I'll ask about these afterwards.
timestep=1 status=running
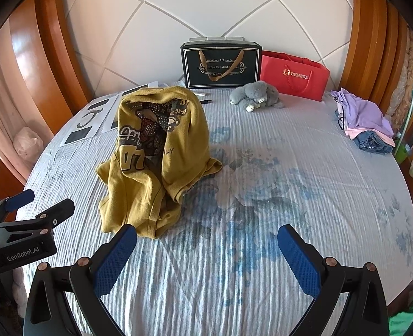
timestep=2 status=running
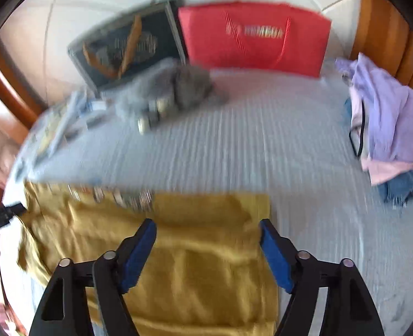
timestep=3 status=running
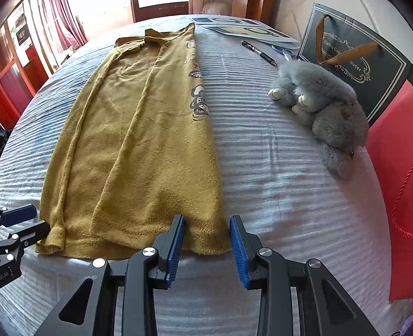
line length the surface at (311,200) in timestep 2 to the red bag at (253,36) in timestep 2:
27.2 centimetres
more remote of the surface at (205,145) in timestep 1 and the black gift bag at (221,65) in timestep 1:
The black gift bag at (221,65) in timestep 1
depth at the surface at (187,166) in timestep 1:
28.2 centimetres
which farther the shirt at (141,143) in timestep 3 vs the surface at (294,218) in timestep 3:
The shirt at (141,143) in timestep 3
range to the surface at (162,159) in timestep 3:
14.9 centimetres
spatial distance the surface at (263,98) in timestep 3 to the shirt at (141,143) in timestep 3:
16.8 centimetres
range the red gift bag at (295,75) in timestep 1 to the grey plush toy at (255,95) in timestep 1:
21.6 centimetres
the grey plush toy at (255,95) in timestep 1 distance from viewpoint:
45.9 centimetres
